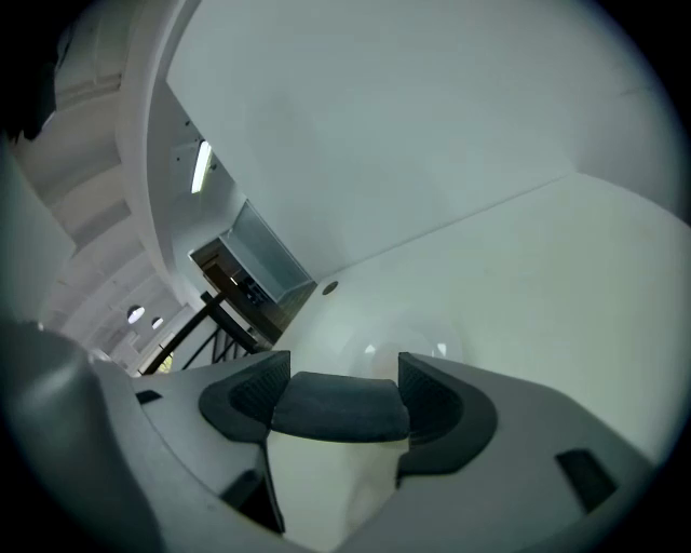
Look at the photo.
Of the plate at [409, 345] and the surface at [400, 131], the more remote from the camera is the surface at [400, 131].
Seen from the camera, the surface at [409, 213] lies at a depth of 14.8 inches.
Comparing the surface at [454, 255] with the surface at [370, 196], the object at greater depth is the surface at [370, 196].
Compared with the surface at [419, 306], the surface at [457, 165] is farther from the lens by 1.9 inches.
The distance between the lens and the surface at [323, 201] is 17.4 inches.
Going straight from the surface at [323, 201] to the surface at [409, 213] covers 9.4 inches.
The distance of the plate at [409, 345] from the surface at [370, 196] is about 13.9 inches.
The 3D distance between the surface at [419, 306] and the surface at [400, 131] comes to 14.2 inches.
